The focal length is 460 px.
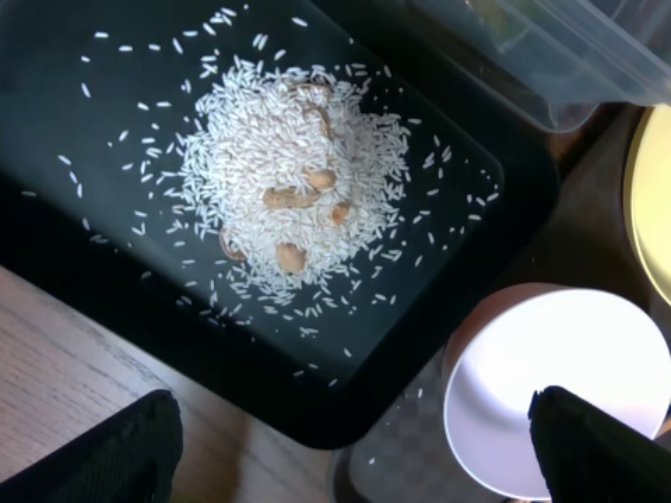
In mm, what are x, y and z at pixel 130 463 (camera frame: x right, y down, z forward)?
(-35, 37, 79)

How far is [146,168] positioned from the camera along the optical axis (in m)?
0.232

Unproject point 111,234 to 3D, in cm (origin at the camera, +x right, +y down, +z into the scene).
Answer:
(-11.6, -0.9, 24.0)

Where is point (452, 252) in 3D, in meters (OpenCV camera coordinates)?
(0.065, 0.000, 0.250)

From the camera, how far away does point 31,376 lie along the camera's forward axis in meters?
0.261

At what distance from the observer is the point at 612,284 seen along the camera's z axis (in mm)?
259

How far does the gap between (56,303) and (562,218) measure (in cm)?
28.2

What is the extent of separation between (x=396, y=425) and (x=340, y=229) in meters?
0.128

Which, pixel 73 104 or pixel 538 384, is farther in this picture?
pixel 538 384

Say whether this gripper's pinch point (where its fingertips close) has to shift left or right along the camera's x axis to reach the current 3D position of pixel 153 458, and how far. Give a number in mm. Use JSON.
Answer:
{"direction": "left", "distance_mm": 37}

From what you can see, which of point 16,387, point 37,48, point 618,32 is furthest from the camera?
point 16,387

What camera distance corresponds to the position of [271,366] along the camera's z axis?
26.1 centimetres

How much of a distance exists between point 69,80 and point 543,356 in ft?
0.950

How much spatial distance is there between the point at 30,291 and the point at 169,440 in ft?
0.665

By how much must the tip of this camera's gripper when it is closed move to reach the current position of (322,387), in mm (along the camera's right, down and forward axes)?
(-10, 46, 171)

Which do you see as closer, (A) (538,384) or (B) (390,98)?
(B) (390,98)

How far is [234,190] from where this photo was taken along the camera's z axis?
23.3cm

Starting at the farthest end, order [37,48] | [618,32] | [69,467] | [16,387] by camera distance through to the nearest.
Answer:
[16,387], [37,48], [618,32], [69,467]

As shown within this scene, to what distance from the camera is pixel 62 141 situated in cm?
22.8

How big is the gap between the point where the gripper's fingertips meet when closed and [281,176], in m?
0.150

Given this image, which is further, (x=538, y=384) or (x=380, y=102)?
(x=538, y=384)

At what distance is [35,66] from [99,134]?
0.134 ft

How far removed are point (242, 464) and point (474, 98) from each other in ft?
0.811

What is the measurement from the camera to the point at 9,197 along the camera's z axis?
233 millimetres

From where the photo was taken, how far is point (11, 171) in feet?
0.755

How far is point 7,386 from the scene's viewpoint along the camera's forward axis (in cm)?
26.1

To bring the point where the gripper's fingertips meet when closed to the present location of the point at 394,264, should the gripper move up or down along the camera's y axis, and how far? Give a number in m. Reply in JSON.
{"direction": "up", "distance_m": 0.027}
